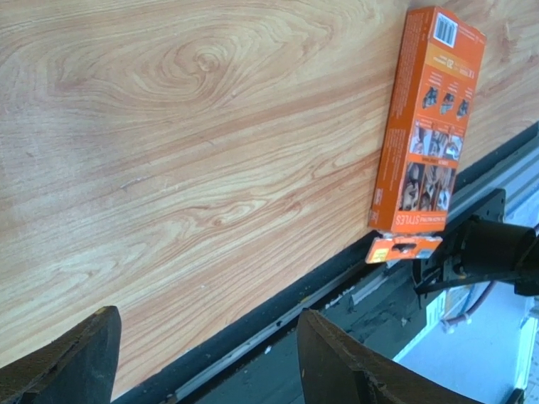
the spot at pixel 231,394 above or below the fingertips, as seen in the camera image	below
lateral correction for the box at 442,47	right
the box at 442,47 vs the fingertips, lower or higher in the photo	higher
